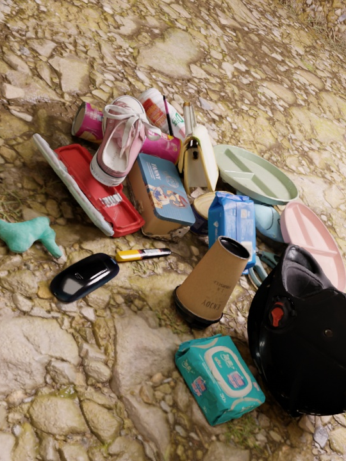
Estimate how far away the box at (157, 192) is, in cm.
109.9
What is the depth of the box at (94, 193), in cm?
99.4
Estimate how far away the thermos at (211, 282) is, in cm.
96.2
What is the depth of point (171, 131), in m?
1.24
